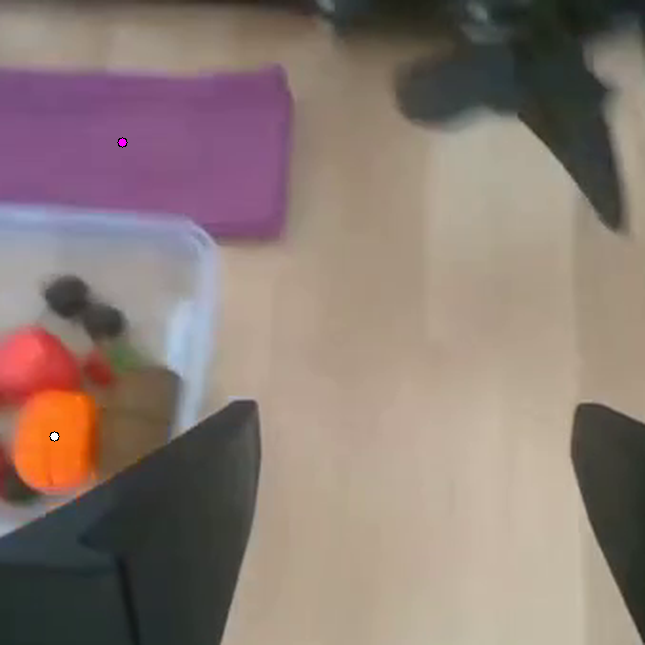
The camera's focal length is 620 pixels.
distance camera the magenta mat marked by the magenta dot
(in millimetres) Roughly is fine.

414

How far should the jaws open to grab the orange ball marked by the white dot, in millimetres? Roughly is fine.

40

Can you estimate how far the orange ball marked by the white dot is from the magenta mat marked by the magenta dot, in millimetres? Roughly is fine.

210

